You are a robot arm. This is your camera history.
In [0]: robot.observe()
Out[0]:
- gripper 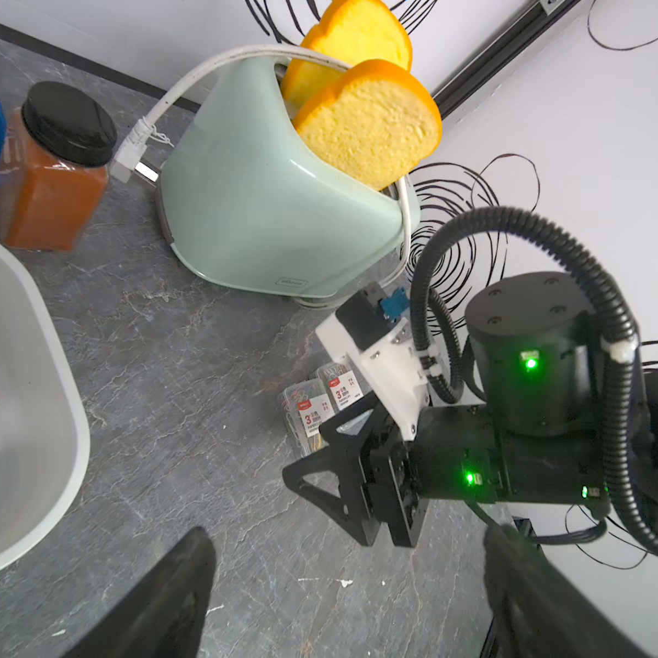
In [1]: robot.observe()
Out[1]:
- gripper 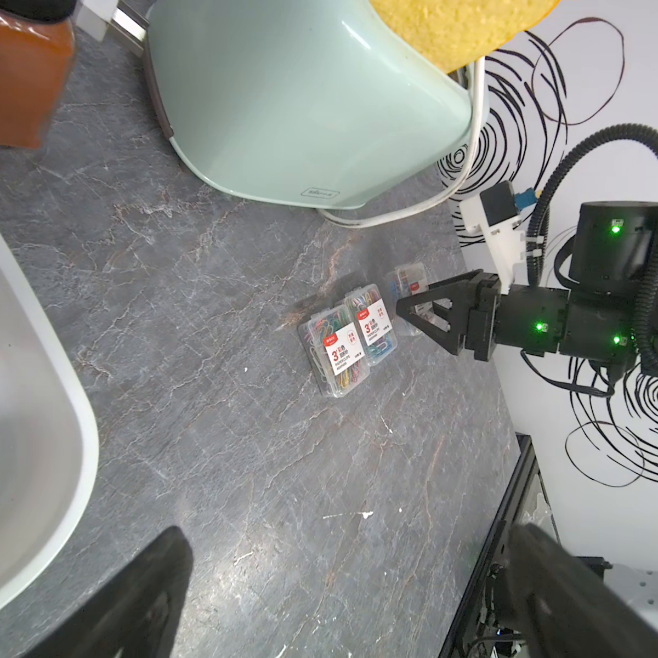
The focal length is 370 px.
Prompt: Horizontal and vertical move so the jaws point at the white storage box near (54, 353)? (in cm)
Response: Left by 11.6 cm, then up by 1.6 cm

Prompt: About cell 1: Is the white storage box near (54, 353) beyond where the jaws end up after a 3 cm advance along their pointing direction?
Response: Yep

